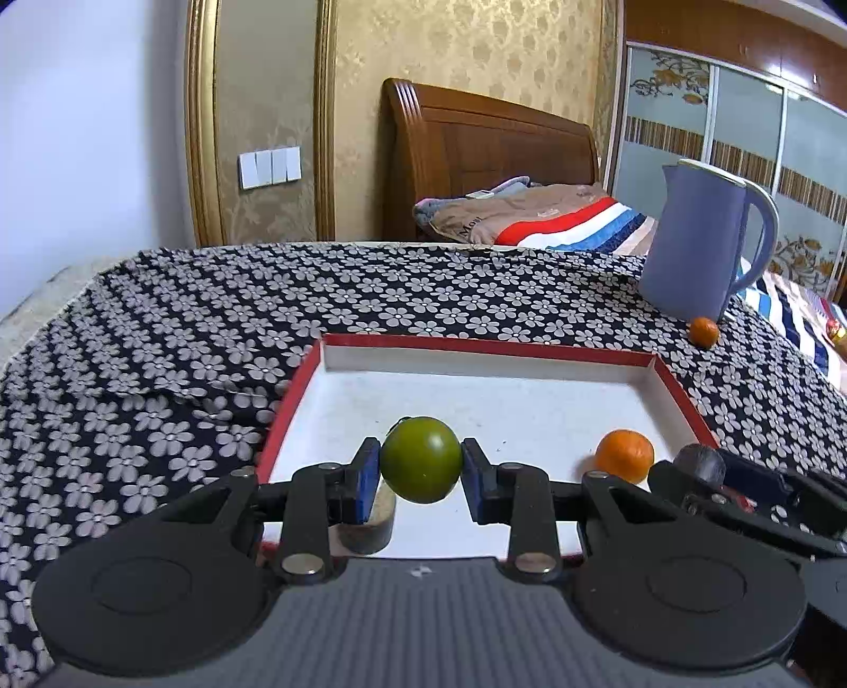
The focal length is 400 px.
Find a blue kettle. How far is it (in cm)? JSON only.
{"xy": [689, 275], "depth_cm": 47.8}
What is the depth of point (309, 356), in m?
0.305
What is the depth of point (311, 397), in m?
0.305
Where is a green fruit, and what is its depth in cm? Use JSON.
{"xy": [422, 452], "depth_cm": 13.8}
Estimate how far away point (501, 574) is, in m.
0.059
